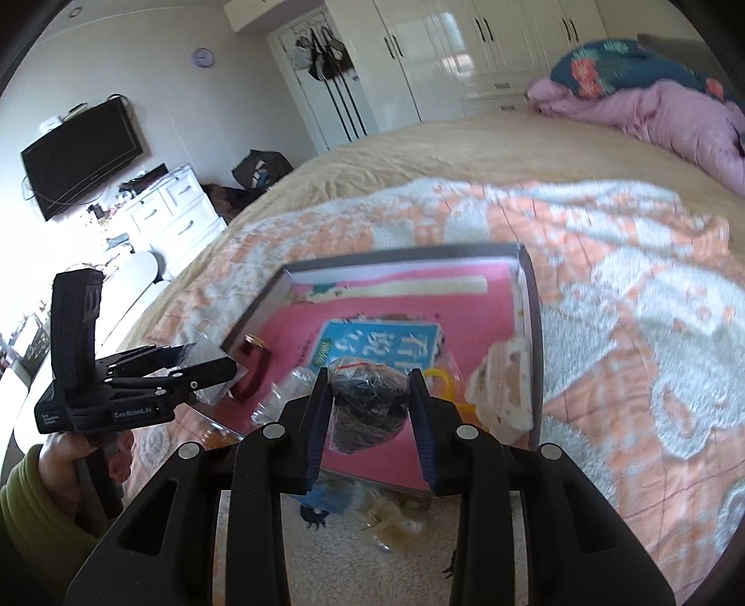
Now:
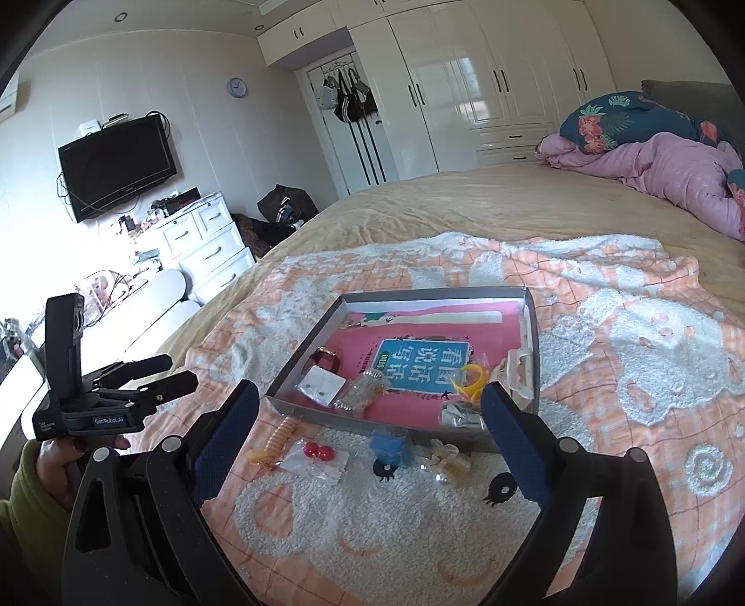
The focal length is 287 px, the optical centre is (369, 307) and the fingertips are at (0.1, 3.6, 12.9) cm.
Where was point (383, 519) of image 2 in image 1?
[308, 581]
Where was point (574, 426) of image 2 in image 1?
[590, 468]
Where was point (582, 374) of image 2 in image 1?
[604, 378]
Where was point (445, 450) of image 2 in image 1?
[384, 508]
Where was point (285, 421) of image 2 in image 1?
[206, 436]
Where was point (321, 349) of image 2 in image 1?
[248, 339]
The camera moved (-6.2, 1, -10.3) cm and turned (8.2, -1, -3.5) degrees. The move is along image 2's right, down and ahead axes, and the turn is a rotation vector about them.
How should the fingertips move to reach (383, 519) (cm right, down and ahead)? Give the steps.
Match in image 1: (308, 581)
Lens distortion: too large to triangulate
Depth by eye ≈ 19.5 cm
Right of the camera ≈ 1.2 cm
Down from the camera ≈ 18.1 cm
Offset = (right, down, depth) - fingertips = (1.2, 18.1, 19.5) - (0.1, 3.6, 12.9) = (1.1, 14.5, 6.6) cm
Between the fingers? no
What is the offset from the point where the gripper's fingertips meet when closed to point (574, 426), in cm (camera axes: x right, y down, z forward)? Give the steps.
Match in image 1: (590, 468)
Lens distortion: too large to triangulate
Depth by eye ≈ 19.9 cm
Right of the camera ≈ 19.1 cm
Down from the camera ≈ 11.1 cm
Offset = (right, down, depth) - fingertips = (19.1, 11.1, 19.9) - (0.1, 3.6, 12.9) = (19.0, 7.5, 7.0) cm
Between the fingers? no
